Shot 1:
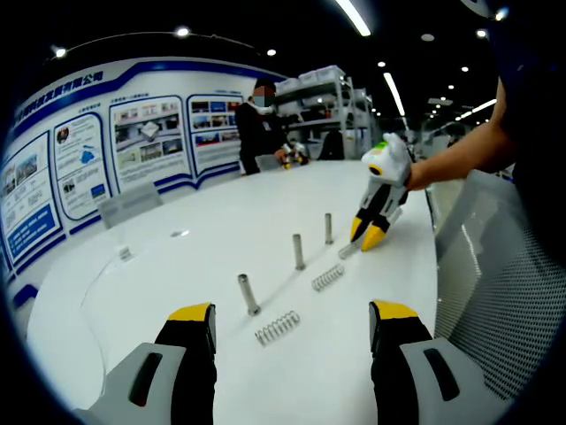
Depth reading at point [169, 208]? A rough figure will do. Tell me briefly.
Around 793 mm.

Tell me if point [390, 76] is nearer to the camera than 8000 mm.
yes

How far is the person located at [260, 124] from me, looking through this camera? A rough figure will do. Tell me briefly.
Estimated at 1457 mm.

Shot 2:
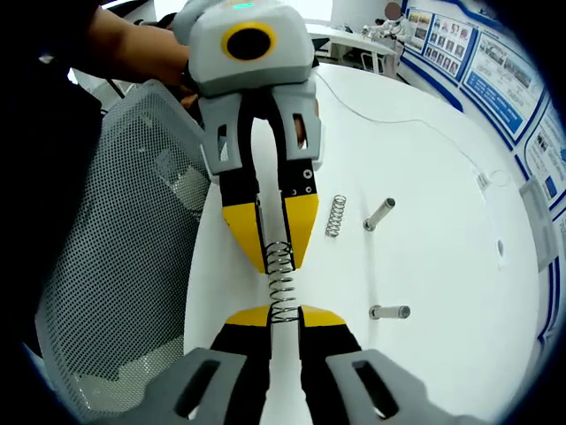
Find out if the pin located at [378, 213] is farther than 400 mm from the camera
no

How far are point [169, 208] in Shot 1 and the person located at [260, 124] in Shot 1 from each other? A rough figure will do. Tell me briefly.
Straight line: 1062 mm.

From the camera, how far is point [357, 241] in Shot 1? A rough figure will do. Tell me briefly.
Roughly 334 mm.

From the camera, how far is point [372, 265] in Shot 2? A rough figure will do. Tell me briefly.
197 mm from the camera.

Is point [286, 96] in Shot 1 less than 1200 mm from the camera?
no

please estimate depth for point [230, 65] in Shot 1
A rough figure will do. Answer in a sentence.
It's roughly 2082 mm from the lens.

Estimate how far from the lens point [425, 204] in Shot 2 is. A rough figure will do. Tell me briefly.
Roughly 236 mm.

